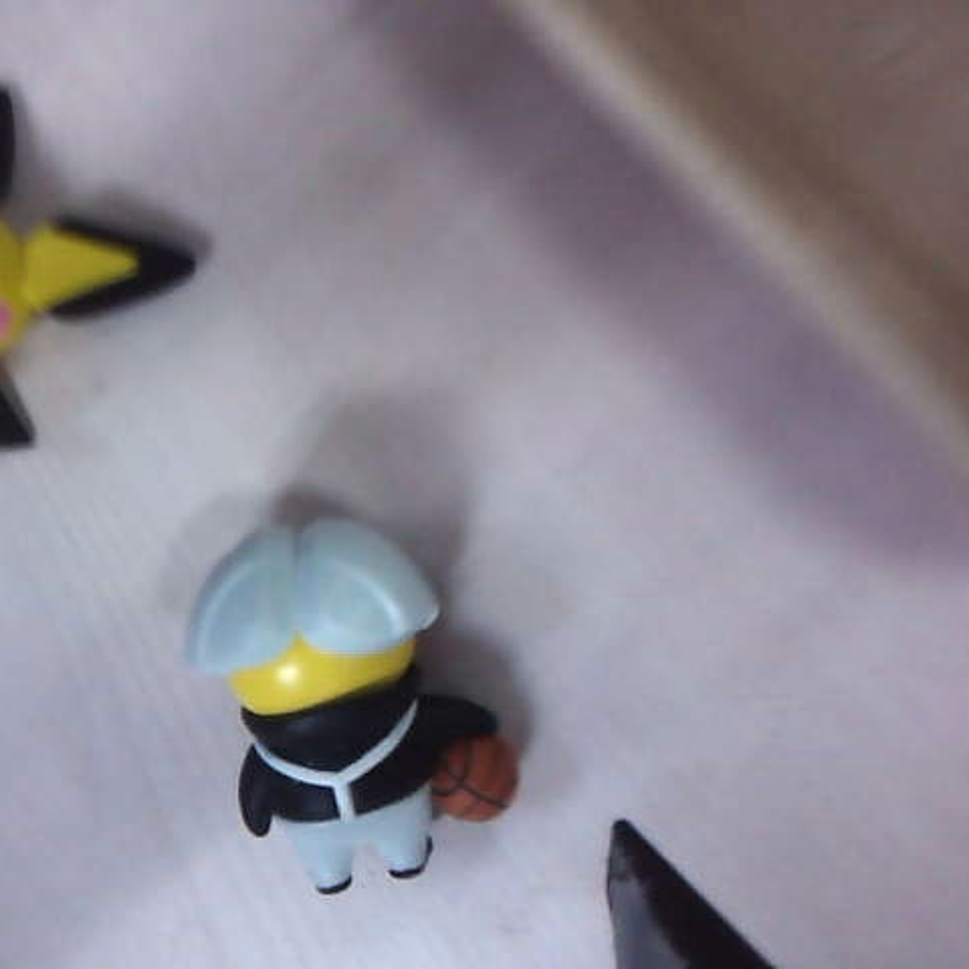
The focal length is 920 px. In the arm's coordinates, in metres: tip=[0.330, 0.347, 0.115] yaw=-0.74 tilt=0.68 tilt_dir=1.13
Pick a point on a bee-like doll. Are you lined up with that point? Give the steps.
Bee-like doll: at (332, 697)
Spot straight below the gripper: (383, 750)
Offset right in the picture ≈ -0.007 m
Offset up in the picture ≈ 0.008 m
Picture right, in the arm's axes = (cos(yaw), sin(yaw)) = (cos(-0.74), sin(-0.74)) = (0.738, -0.674)
Picture up, in the arm's axes = (-sin(yaw), cos(yaw)) = (0.674, 0.738)
Move = offset right · picture right + offset up · picture up = -0.007 · (0.738, -0.674) + 0.008 · (0.674, 0.738) = (0.000, 0.011) m
New position = tip + move = (0.330, 0.347) + (0.000, 0.011) = (0.330, 0.358) m
Length of the move = √(0.000² + 0.011²) = 0.011 m
Lined up (within 0.02 m)? 0.011 < 0.02, so yes
